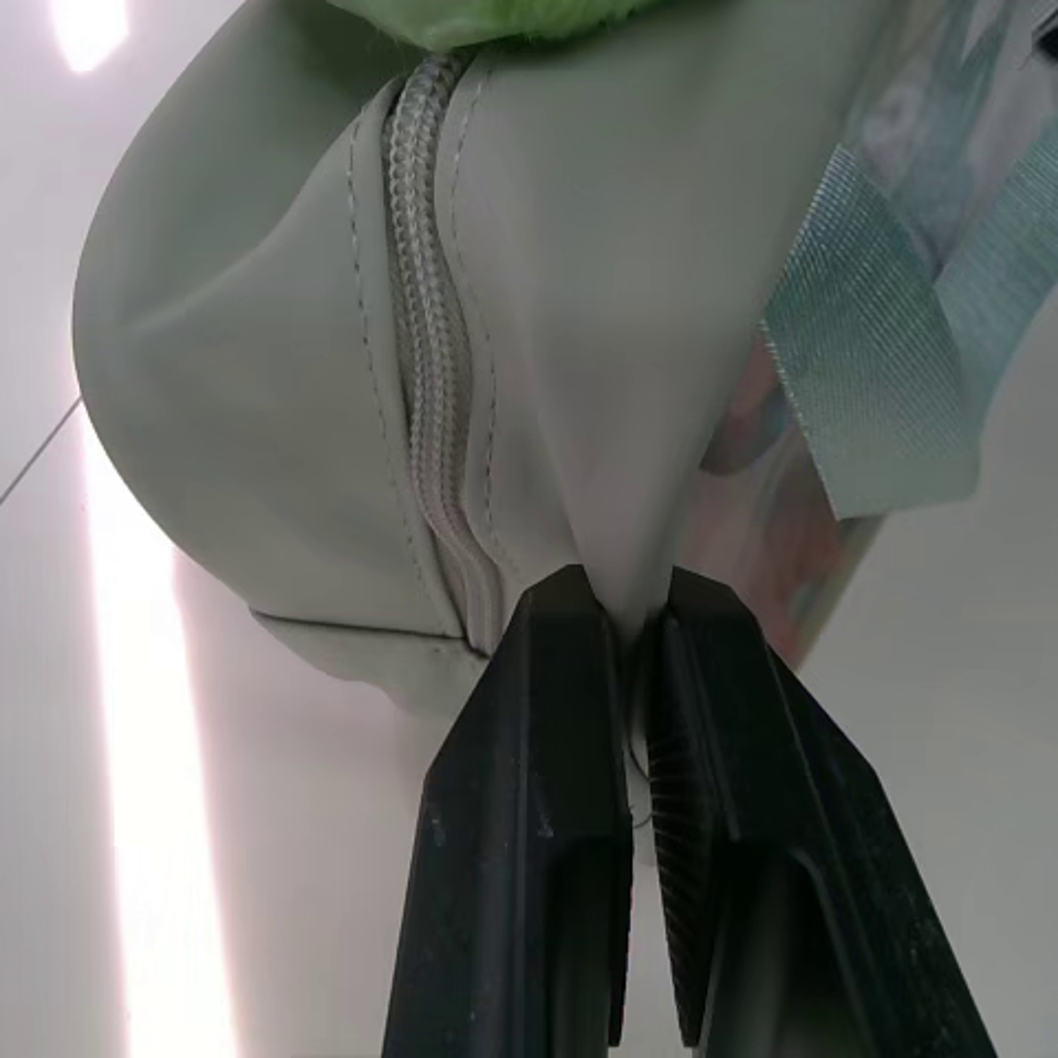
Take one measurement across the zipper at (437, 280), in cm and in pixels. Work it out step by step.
True size ≈ 7.3 cm
Opposite edges: (424, 64), (459, 623)
Size in the image = sqrt((459 - 424)^2 + (623 - 64)^2) = 560 px
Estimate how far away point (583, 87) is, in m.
0.083
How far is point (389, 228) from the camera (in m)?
0.091
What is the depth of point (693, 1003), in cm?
6.9
